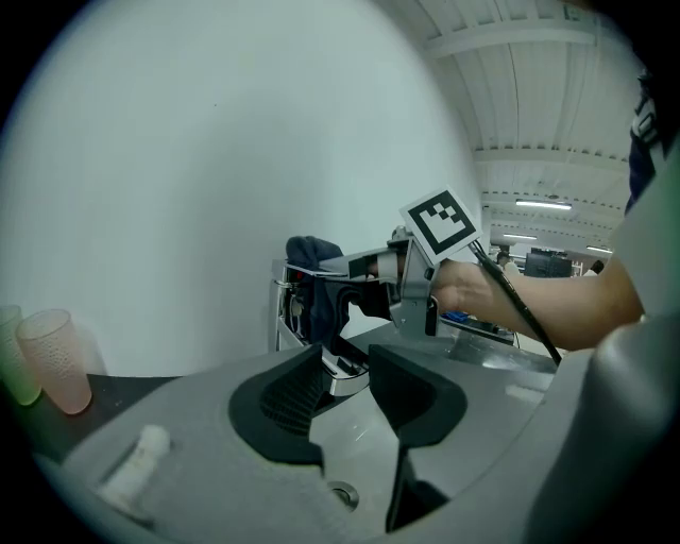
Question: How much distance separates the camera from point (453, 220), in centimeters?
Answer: 13.4

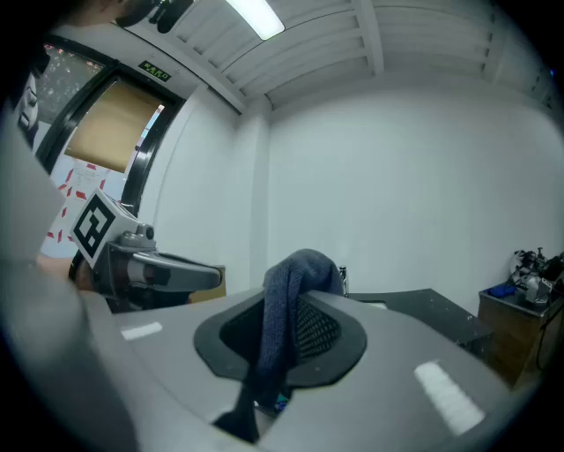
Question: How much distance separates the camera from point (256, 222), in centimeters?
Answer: 93.5

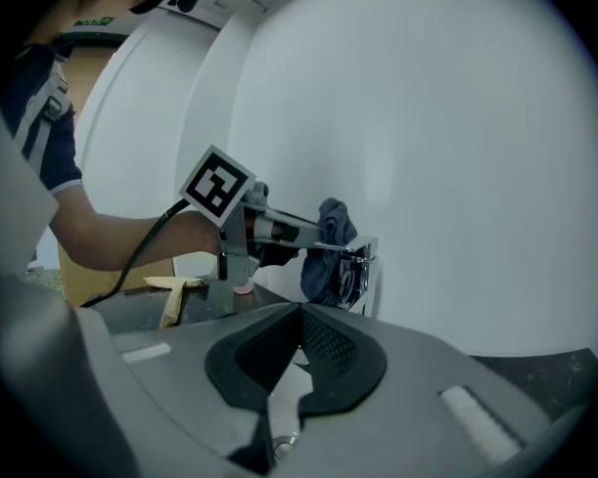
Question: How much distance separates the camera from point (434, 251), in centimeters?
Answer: 16.7

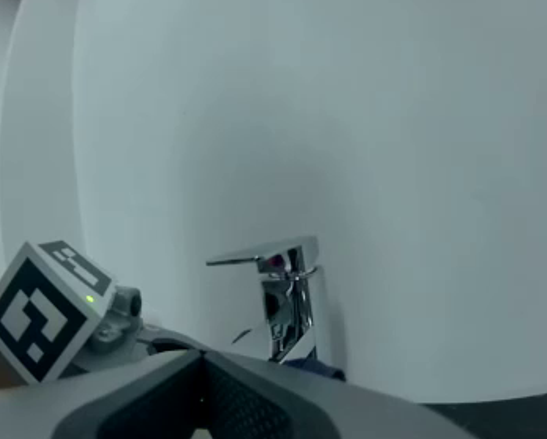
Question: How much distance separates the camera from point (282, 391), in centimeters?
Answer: 6.8

